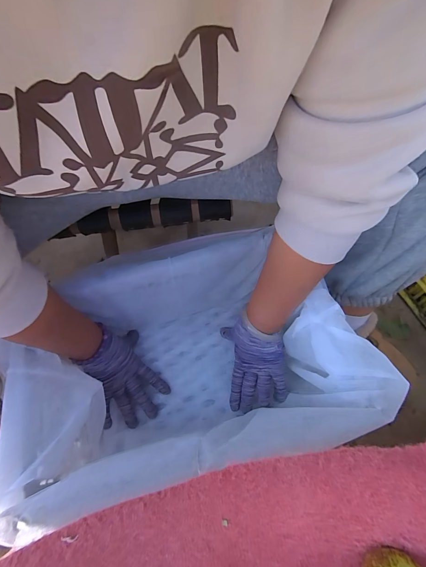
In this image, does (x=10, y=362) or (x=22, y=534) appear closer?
(x=22, y=534)

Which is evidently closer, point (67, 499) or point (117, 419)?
point (67, 499)

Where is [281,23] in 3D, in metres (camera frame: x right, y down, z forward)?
(0.033, -0.125, 0.138)

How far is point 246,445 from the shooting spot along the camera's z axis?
27.3 cm

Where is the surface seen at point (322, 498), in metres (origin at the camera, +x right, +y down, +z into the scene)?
(0.063, 0.123, 0.156)

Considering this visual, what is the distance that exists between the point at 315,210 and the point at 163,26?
16.4cm

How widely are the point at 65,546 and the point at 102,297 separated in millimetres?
304

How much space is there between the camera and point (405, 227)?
31.3 cm

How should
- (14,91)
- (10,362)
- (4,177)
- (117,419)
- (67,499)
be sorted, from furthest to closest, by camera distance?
(117,419) → (10,362) → (67,499) → (4,177) → (14,91)

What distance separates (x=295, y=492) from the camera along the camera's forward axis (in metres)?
0.160

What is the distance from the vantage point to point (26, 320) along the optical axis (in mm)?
274

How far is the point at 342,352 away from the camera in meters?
0.340

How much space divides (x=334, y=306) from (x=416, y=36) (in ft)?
0.900

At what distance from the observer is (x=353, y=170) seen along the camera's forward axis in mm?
207

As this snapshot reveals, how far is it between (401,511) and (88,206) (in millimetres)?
405

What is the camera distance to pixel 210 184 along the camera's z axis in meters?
0.359

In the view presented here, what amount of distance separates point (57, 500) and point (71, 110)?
0.324 meters

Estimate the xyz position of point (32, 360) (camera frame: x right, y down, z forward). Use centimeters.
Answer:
(-23.4, 10.1, 34.7)

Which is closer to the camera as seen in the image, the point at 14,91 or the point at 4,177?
the point at 14,91

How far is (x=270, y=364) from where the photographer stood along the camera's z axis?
428 mm

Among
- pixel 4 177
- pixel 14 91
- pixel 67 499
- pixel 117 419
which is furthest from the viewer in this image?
pixel 117 419

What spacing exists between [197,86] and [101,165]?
0.267 ft

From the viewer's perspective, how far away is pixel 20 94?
0.145 metres
